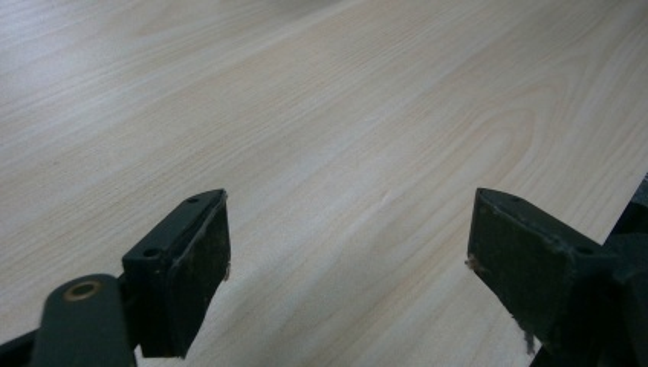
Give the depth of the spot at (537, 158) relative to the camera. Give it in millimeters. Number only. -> 170
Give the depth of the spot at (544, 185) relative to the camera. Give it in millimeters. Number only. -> 161
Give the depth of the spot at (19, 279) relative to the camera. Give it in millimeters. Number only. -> 116
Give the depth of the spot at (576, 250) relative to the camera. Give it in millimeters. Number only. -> 65
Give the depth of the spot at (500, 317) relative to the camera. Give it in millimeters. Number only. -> 126
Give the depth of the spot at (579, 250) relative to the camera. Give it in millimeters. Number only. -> 65
